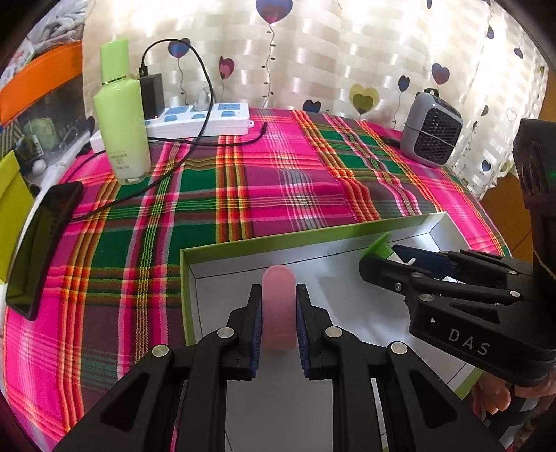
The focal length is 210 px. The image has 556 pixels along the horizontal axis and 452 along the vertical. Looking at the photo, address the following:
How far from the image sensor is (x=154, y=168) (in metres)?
0.206

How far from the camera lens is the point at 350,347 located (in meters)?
0.068

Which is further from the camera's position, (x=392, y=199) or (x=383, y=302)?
(x=392, y=199)

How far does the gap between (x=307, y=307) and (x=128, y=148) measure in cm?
20.5

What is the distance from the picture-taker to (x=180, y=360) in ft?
0.211

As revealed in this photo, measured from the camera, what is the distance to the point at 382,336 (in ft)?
0.416

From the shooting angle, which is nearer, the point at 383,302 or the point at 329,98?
the point at 383,302

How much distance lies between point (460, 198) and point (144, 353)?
1.545 feet

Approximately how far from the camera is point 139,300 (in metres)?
0.119

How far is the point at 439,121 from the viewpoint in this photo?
243 millimetres

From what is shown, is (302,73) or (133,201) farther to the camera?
(302,73)

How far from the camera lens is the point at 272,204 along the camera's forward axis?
0.619ft

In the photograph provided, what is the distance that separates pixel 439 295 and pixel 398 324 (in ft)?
0.244

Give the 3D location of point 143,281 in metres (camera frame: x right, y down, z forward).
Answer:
(-0.095, 0.032, 0.127)

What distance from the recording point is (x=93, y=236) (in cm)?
13.9

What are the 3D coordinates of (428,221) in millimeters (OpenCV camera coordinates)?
(148, -15, 172)

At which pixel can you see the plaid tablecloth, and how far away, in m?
[264,180], 0.206 m
